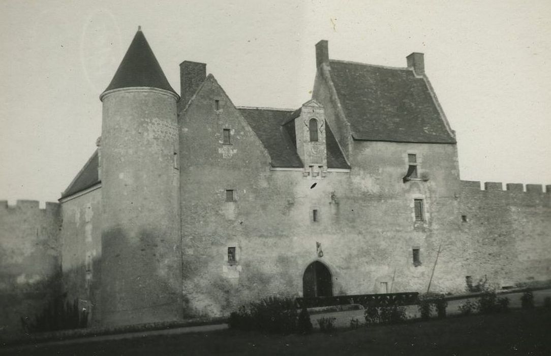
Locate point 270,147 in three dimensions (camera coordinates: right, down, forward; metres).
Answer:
(-0.28, -1.63, 32.66)

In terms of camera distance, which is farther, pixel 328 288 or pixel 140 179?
pixel 328 288

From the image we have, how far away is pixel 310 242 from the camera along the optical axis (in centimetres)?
3153

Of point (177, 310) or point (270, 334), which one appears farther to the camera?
point (177, 310)

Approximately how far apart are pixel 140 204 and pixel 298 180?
891 cm

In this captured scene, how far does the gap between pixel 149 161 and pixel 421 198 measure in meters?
15.8

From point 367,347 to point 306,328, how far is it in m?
2.92

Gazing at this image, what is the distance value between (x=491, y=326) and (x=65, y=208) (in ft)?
77.7

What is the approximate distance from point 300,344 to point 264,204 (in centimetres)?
1414

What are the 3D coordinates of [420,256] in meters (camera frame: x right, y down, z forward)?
(8.00, 4.30, 34.06)

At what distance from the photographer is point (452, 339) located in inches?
667

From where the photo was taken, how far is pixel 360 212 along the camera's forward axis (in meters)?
33.0

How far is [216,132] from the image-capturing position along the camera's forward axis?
30.1 meters

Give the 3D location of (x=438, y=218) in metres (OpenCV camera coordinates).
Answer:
(9.24, 2.31, 34.94)

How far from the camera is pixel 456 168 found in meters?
35.8

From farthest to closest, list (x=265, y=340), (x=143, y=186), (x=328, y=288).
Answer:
(x=328, y=288) > (x=143, y=186) > (x=265, y=340)

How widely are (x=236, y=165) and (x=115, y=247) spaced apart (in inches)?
294

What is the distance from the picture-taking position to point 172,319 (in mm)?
26234

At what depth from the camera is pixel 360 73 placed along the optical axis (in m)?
37.6

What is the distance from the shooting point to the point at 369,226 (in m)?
33.1

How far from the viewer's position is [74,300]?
31.8 m

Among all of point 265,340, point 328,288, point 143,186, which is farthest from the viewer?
point 328,288

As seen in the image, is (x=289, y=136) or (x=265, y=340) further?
(x=289, y=136)
